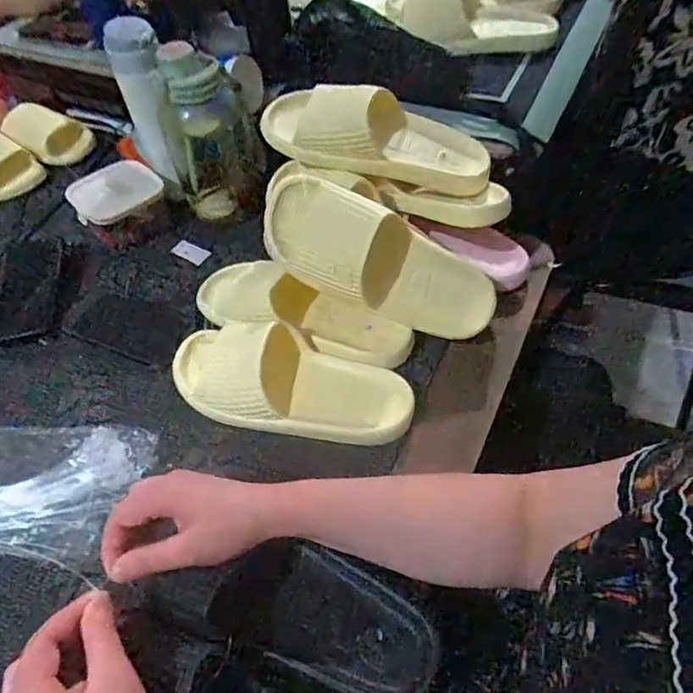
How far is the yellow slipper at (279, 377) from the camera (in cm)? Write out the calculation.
Edge pixels: (172, 361), (414, 399)
Real span across the line of sight ≈ 24.5 cm
Apparent span = √((414 - 172)² + (399 - 361)²) = 245 px
Focal length ≈ 540 px
Distance = focal length × real span / apparent span = 540 × 24.5 / 245 = 54.0 cm
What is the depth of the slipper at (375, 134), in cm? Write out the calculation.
Edge pixels: (262, 114), (490, 164)
Real span across the line of sight ≈ 26.1 cm
Apparent span = √((490 - 262)² + (164 - 114)²) = 233 px
Distance = focal length × real span / apparent span = 540 × 26.1 / 233 = 60.5 cm
